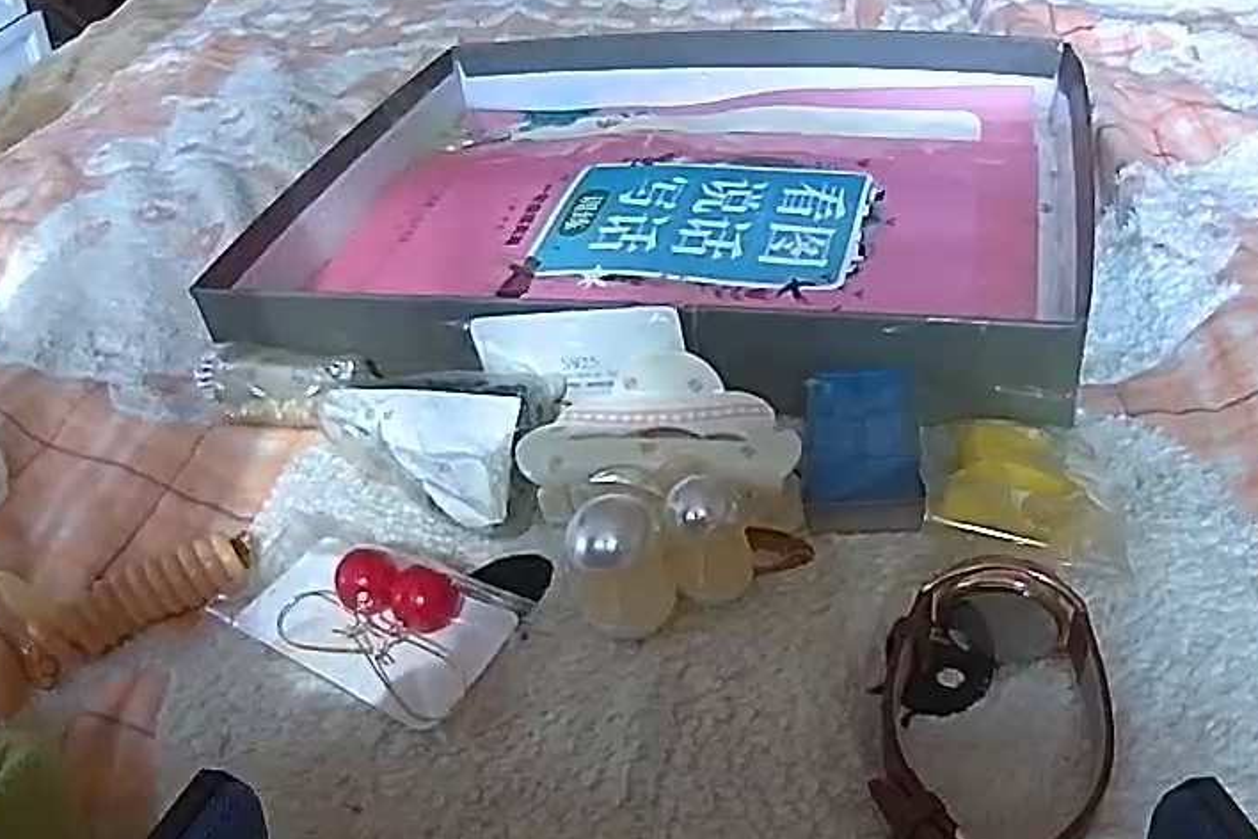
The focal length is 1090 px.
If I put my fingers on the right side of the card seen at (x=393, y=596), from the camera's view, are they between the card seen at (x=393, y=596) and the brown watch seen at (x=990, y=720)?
yes
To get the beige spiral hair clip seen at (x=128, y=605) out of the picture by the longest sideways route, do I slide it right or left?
right
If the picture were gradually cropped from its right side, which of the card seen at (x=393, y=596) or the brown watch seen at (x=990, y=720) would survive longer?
the card
